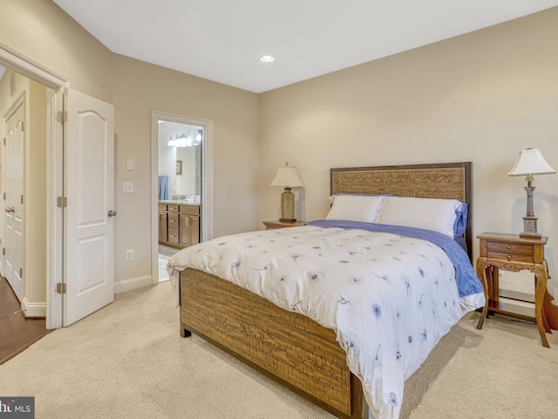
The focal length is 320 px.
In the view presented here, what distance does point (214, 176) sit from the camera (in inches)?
172

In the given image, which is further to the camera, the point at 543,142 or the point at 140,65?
the point at 140,65

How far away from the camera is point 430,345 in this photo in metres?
1.77

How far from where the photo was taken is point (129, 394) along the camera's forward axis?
5.83 ft

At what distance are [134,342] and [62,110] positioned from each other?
195 centimetres

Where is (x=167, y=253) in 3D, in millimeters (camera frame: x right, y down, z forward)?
(-1954, 771, 5631)

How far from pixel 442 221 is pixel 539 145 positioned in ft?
3.24

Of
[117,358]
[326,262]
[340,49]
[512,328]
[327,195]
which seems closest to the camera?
[326,262]

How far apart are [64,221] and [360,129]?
313 cm

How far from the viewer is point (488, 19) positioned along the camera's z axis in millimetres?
2722

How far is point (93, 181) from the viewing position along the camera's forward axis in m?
2.94

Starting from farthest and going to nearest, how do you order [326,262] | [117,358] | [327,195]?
[327,195] > [117,358] > [326,262]

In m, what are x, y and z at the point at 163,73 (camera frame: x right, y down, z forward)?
(-1.37, -1.62, 3.82)

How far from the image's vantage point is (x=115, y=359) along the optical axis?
2142 mm

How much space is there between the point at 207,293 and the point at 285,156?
2.79 meters

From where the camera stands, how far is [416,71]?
10.9 feet

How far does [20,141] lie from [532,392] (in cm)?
451

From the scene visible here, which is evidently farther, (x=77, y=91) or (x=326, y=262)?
(x=77, y=91)

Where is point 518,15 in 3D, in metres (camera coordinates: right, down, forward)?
(1.99, -1.61, 2.66)

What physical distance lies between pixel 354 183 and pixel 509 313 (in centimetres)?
190

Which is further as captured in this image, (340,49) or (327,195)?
(327,195)

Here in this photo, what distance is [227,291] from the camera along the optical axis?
2.05 meters

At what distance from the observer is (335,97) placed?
13.1 feet
